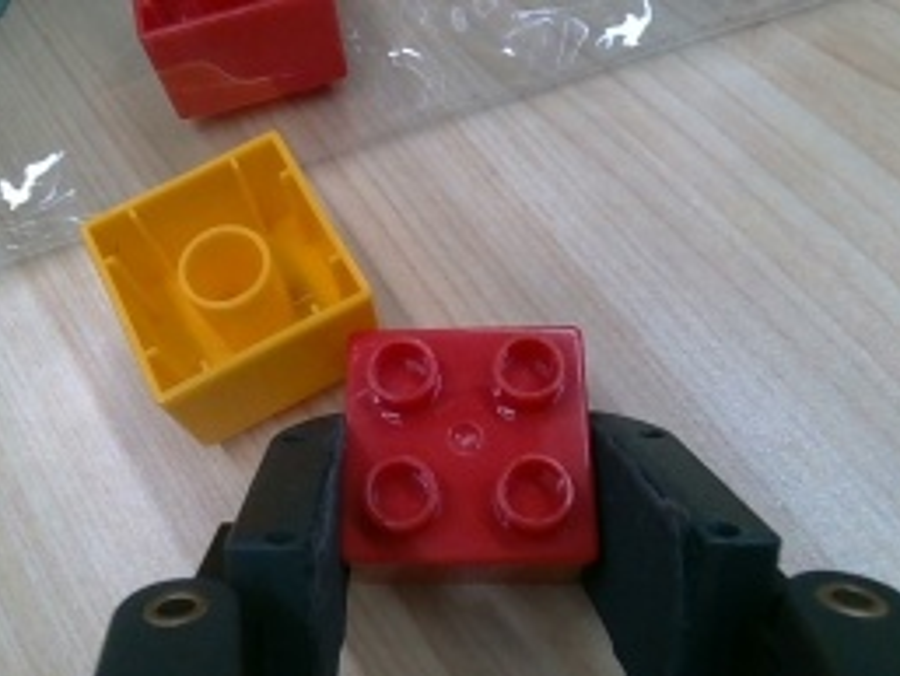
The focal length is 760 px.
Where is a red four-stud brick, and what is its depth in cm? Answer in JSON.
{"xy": [467, 453], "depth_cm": 8.5}
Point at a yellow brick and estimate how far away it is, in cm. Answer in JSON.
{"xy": [232, 292], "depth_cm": 11.3}
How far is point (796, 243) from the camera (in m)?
0.123
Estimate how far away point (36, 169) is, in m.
0.140
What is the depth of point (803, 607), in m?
0.064
